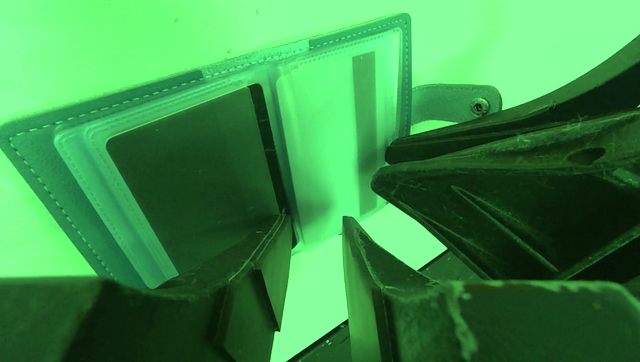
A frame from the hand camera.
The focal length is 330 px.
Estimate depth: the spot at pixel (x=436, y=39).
~7 in
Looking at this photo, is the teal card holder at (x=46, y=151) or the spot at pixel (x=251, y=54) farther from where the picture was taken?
The spot at pixel (x=251, y=54)
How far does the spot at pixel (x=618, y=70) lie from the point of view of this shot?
~5 in
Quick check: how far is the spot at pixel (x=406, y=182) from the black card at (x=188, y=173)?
~3 in
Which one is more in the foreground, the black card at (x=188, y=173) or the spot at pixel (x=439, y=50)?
The black card at (x=188, y=173)
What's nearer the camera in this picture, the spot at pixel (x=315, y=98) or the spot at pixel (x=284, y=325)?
The spot at pixel (x=315, y=98)
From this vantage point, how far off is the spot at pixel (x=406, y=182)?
~6 in
